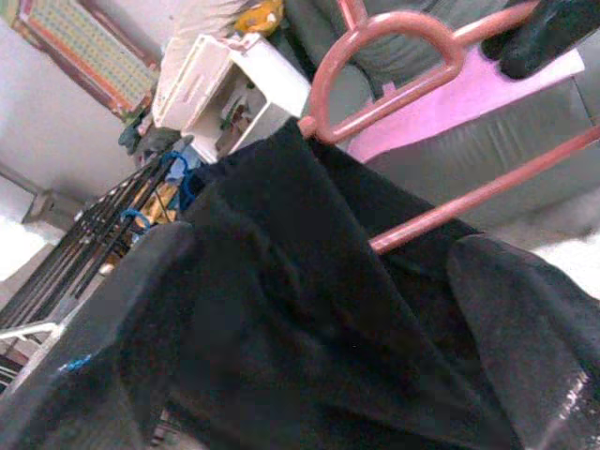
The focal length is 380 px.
Compare the depth of the spot at (x=143, y=300) and the spot at (x=197, y=43); which is closer to the camera? Going with the spot at (x=143, y=300).
Compare the depth of the spot at (x=445, y=154) and the spot at (x=205, y=37); which is closer to the camera? Going with the spot at (x=445, y=154).
Compare the depth of the spot at (x=510, y=394) and the spot at (x=584, y=207); which is closer to the camera? Going with the spot at (x=510, y=394).
Say the depth of the spot at (x=511, y=419). (Unit: mm) Maybe 75 mm.
The spot at (x=143, y=300) to the spot at (x=511, y=419), how far (mm)? Around 75 mm.
